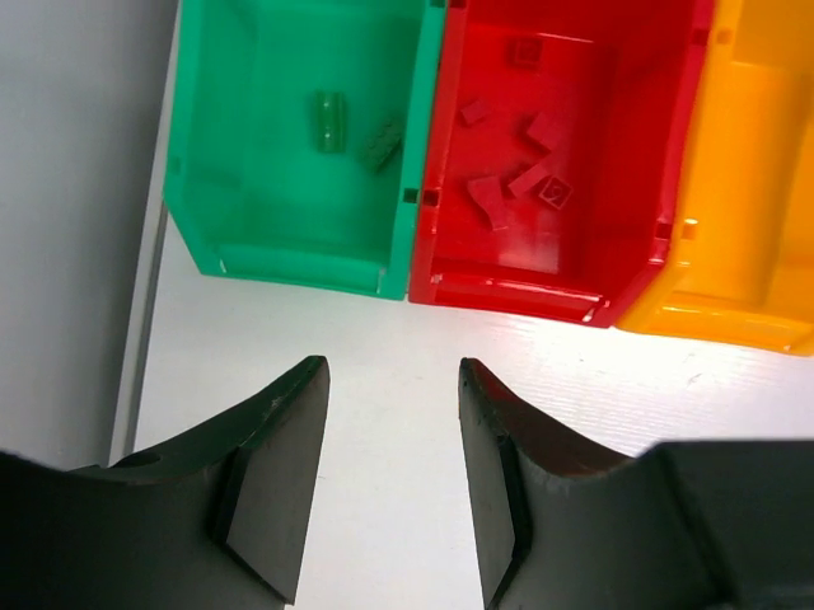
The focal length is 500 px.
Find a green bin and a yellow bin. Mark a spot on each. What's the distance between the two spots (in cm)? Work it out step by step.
Green bin: at (274, 167), depth: about 30.5 cm
Yellow bin: at (763, 189), depth: about 30.1 cm
Difference across the image: about 30.1 cm
Depth difference = 30.5 - 30.1 = 0.4 cm
Total distance = sqrt(difference across the image^2 + depth difference^2) = sqrt(30.1^2 + 0.4^2) = 30.1 cm
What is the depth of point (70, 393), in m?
0.350
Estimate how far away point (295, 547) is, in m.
0.111
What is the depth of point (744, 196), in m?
0.302
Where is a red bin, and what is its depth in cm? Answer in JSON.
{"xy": [560, 229], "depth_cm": 30.4}
